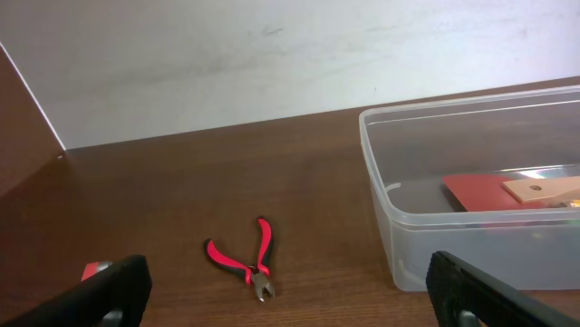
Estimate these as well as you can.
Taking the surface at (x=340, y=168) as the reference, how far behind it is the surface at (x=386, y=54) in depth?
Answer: 12.5 cm.
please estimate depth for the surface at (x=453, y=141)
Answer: 35.0 cm.
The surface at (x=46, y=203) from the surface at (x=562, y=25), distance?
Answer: 95.8 cm.
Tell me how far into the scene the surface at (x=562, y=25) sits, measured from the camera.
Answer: 52.5 cm.
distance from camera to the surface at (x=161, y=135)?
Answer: 66.6 cm.
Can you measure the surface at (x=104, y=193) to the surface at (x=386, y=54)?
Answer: 56.3 cm.
